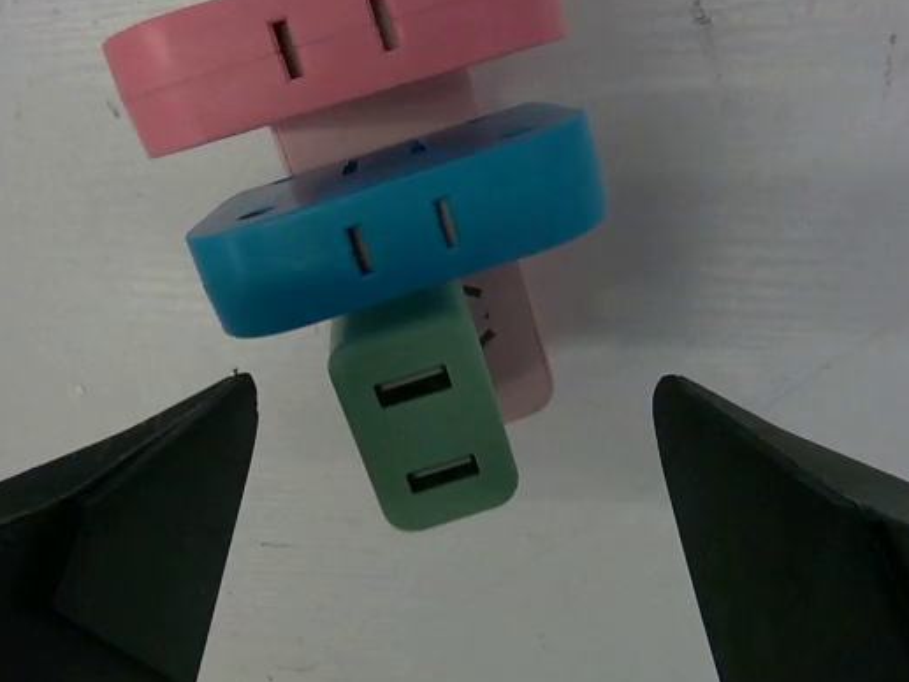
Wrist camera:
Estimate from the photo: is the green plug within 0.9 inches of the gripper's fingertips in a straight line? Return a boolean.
False
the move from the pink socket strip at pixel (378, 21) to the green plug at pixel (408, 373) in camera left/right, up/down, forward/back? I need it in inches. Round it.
Right 0 inches, then down 2 inches, then forward 1 inch.
